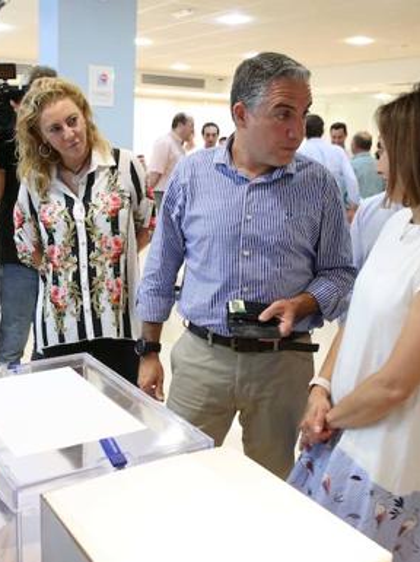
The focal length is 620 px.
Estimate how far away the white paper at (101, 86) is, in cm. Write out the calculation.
Edge pixels: (102, 65), (101, 107)
Actual size ~ 22.4 cm
Size in pixels = sqrt((102 - 101)**2 + (107 - 65)**2) = 42 px
Distance = focal length * actual size / size in pixels = 620 * 22.4 / 42 = 330.7 cm
